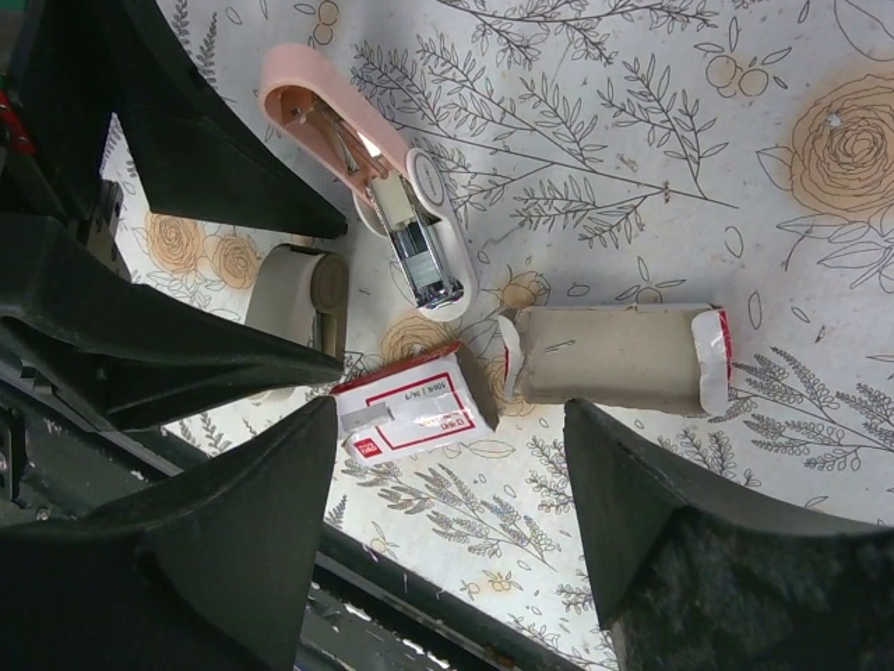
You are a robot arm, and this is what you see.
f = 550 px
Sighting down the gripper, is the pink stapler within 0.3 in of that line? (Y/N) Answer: N
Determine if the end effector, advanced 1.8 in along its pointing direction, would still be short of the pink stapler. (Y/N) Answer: Y
